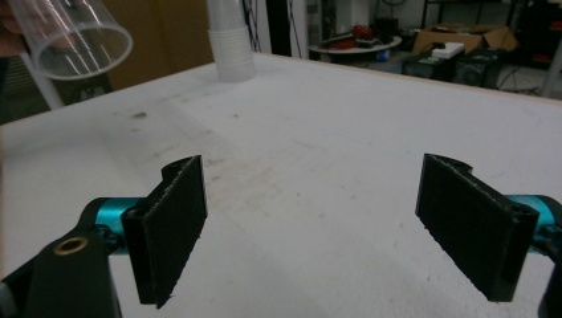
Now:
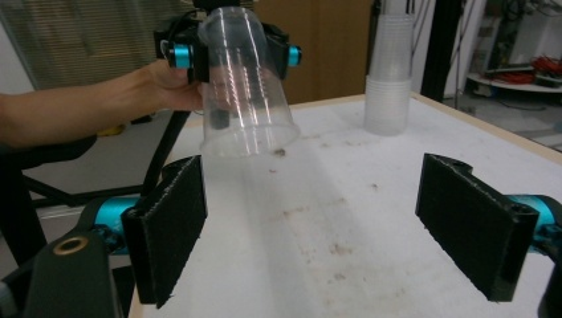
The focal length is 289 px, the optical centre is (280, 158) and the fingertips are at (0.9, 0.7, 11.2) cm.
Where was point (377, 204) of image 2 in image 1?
[241, 127]
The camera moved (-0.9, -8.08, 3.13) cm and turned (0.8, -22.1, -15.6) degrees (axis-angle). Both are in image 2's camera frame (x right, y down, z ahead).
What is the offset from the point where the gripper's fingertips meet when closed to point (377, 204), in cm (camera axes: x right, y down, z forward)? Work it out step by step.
Same point in image 1: (241, 127)
Lens distortion: small
Without the rotation = (241, 127) rotated by (-0.8, 22.1, 15.6) degrees = (363, 136)
Shift in y = 136 - 204 = -68 px
Pixels from centre = 136 - 158 = -22 px
Depth = (focal length * move down - pixels from centre * move ahead) / shift = (289 * (-8.08) - (-22) * 3.13) / (-68) = (-2335.12 - (-68.86)) / (-68) = -2266.26 / (-68) = 33.3 cm
Right of the camera = (x - centre x) * depth / focal length = (377 - 280) * 33.3 / 289 = 11.2 cm
Down from the camera = (y - centre y) * depth / focal length = (204 - 158) * 33.3 / 289 = 5.3 cm
Offset = (right, down, depth) - fingertips = (11.2, 5.3, 33.3) - (0.9, 0.7, 11.2) = (10.3, 4.6, 22.1) cm
Between the fingers? no
